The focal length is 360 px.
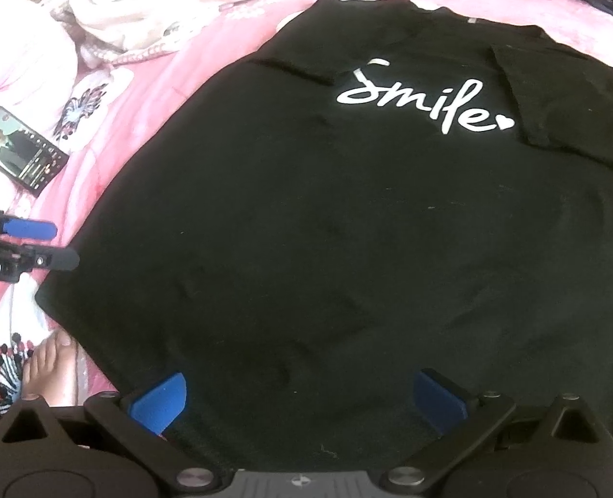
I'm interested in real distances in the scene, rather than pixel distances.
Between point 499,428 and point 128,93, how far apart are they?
0.552m

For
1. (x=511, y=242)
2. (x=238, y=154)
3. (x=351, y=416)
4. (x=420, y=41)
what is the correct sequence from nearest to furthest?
(x=351, y=416), (x=511, y=242), (x=238, y=154), (x=420, y=41)

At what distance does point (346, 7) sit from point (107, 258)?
0.453 metres

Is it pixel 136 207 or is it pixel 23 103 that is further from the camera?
pixel 23 103

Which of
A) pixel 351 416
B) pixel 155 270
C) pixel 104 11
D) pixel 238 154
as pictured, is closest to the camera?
pixel 351 416

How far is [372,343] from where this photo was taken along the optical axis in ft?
0.661

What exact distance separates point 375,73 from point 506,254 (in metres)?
0.237

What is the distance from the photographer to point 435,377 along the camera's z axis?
4.39 inches

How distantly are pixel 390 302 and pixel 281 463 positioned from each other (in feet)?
0.380

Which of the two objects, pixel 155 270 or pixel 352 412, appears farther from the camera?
pixel 155 270

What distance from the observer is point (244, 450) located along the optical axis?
184mm

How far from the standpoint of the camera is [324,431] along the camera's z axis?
0.181m

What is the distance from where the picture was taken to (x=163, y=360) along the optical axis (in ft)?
0.743

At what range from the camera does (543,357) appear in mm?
173

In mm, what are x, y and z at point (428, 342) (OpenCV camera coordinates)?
(71, 53, 194)

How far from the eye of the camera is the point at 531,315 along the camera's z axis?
0.188m

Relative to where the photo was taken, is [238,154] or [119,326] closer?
[119,326]

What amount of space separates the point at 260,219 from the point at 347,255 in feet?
0.243

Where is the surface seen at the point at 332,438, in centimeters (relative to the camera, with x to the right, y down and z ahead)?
(1.4, 10.4, 17.8)

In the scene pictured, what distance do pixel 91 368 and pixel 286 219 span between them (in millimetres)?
208

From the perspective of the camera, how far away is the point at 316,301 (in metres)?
0.224

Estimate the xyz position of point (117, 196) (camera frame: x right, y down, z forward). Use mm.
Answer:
(-187, -56, 320)

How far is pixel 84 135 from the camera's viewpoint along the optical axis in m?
0.417
